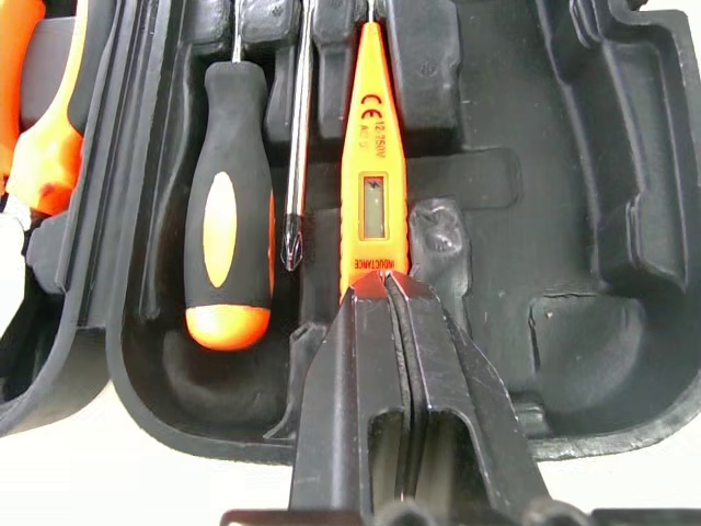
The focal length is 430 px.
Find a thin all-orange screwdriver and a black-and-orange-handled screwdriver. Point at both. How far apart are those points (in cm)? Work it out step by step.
Thin all-orange screwdriver: pixel (372, 186), depth ≈ 11.2 cm
Black-and-orange-handled screwdriver: pixel (229, 236), depth ≈ 11.0 cm
Gap in the image plane ≈ 3.9 cm
Depth gap = 11.2 − 11.0 = 0.2 cm
Total distance = √(gap in the image plane² + depth gap²) = √(3.9² + 0.2²) = 3.9 cm
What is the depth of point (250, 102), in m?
0.126
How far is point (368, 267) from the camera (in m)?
0.107
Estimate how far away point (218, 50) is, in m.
0.134
